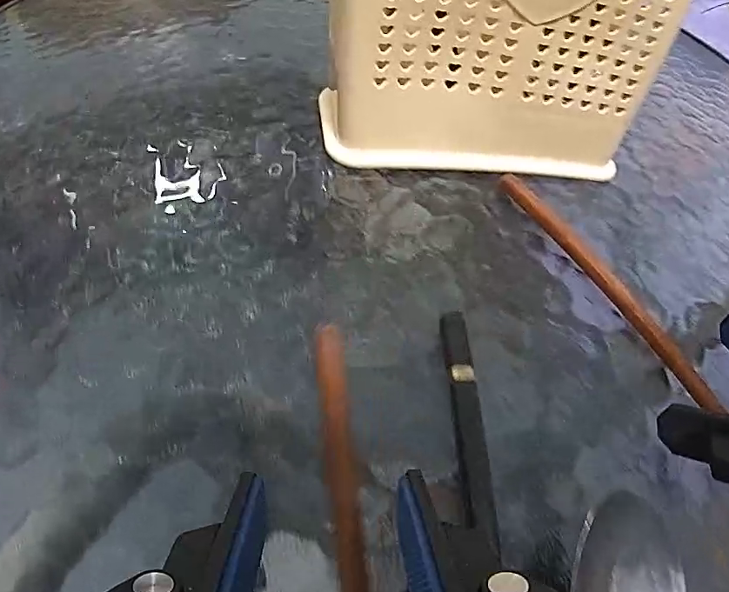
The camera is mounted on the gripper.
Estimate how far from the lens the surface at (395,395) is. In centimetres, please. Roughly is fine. 15cm
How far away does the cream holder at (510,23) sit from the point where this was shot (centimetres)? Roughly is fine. 16cm
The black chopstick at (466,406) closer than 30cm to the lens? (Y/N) Y
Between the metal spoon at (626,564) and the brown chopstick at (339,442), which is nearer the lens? the metal spoon
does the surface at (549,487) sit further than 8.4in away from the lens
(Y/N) N
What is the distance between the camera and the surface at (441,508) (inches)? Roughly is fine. 5in
